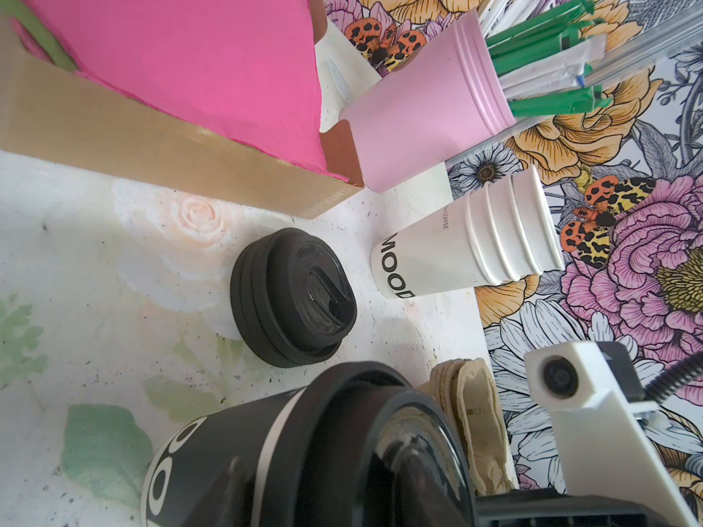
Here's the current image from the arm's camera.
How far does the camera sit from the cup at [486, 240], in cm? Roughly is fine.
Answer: 28 cm
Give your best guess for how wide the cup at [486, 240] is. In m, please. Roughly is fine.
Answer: 0.07 m
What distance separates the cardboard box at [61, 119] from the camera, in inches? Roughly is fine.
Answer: 5 in
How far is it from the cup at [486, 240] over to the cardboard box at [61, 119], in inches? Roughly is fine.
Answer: 11 in
